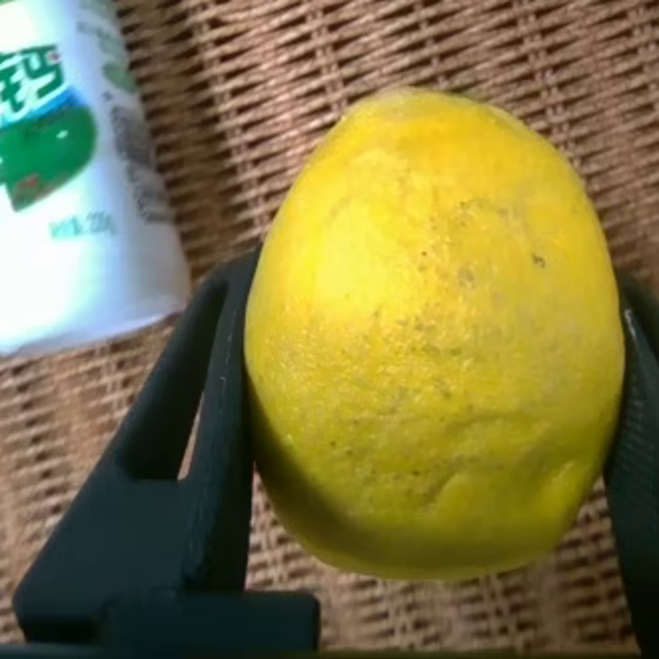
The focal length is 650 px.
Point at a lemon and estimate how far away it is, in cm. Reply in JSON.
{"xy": [436, 334], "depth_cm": 8.5}
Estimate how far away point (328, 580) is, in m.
0.180
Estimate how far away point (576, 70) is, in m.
0.174
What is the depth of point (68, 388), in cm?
18.6
